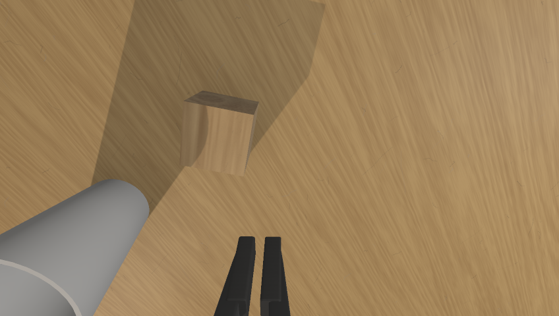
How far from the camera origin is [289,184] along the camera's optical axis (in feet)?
0.724

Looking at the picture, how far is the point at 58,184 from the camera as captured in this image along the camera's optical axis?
0.221 meters

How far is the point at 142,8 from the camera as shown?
17.1cm

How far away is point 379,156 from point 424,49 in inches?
3.21

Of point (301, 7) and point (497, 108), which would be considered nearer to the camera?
point (301, 7)

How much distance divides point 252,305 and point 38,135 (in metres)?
0.245

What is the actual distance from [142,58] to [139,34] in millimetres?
15

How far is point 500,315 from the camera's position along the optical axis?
0.281 meters

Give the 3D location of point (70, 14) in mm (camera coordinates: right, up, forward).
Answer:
(-137, 94, 172)

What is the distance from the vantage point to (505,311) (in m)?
0.279

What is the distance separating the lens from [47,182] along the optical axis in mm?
220

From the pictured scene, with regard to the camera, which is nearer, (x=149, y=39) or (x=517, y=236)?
(x=149, y=39)

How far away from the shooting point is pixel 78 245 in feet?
0.492

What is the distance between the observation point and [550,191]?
8.75 inches

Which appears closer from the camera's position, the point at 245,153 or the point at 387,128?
the point at 245,153

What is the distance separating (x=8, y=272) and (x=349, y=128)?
0.808ft

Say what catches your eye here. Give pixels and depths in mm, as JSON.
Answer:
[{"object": "cup", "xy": [70, 251], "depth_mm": 144}, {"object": "cube", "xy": [217, 132], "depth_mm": 160}]

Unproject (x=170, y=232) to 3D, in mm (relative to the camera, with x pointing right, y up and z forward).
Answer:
(-100, -68, 240)
